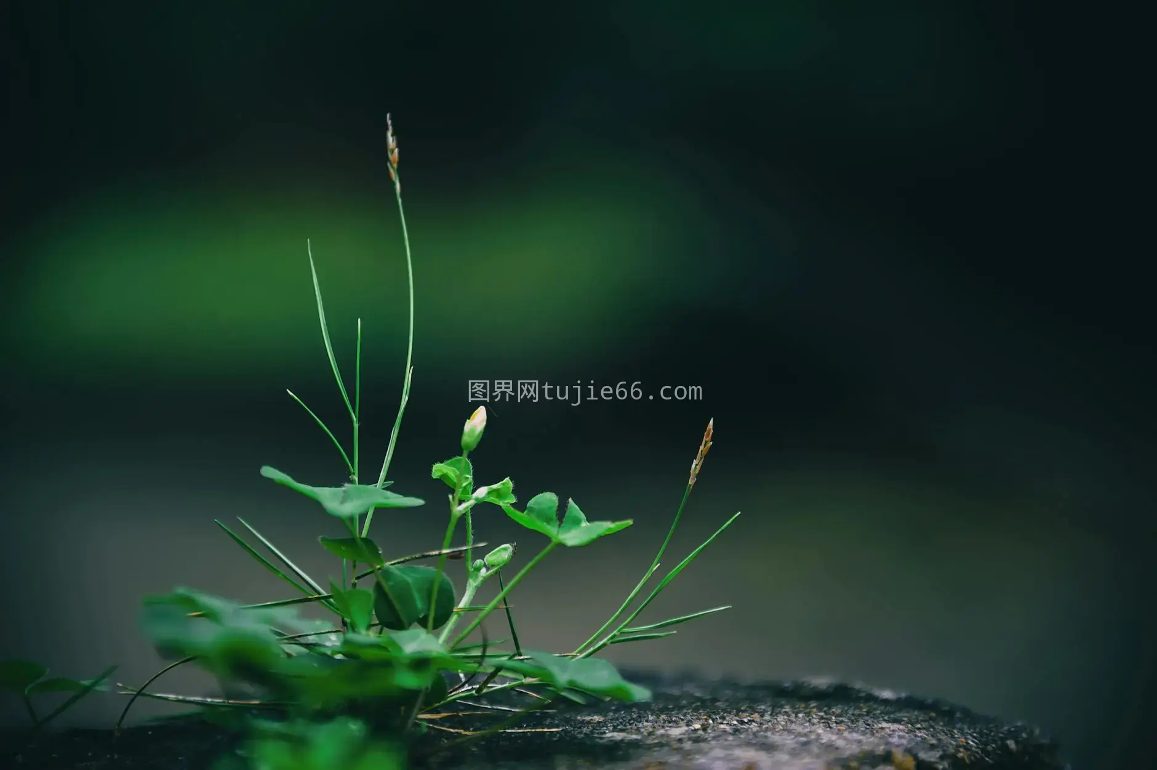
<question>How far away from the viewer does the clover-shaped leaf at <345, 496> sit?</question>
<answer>12.3 cm</answer>
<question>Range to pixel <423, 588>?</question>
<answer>13.1 cm</answer>
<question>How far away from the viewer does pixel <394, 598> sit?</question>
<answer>12.9 cm</answer>
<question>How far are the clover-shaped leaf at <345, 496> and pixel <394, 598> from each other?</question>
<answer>1.6 cm</answer>
